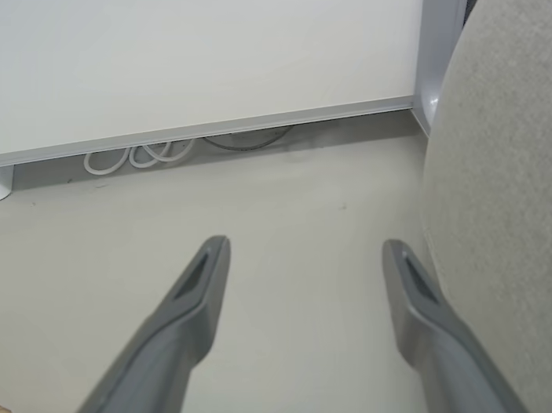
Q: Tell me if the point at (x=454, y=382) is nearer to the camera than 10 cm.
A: Yes
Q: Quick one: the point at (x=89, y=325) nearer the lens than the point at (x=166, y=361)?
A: No
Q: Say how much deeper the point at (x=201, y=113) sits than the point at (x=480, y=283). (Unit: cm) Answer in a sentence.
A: The depth of the point at (x=201, y=113) exceeds that of the point at (x=480, y=283) by 34.4 cm.
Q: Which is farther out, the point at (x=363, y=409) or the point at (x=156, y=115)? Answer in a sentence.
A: Ranking the point at (x=363, y=409) and the point at (x=156, y=115) by depth, the farther comes out as the point at (x=156, y=115).
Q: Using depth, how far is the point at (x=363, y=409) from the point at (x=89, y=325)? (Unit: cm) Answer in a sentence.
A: The actual distance between the point at (x=363, y=409) and the point at (x=89, y=325) is close to 30.9 cm.
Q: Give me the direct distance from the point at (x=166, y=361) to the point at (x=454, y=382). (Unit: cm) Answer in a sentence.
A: Between the point at (x=166, y=361) and the point at (x=454, y=382), the distance is 5.2 cm.
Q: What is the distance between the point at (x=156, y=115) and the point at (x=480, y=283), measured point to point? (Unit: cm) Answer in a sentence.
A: The estimated distance from the point at (x=480, y=283) to the point at (x=156, y=115) is 46.7 cm.
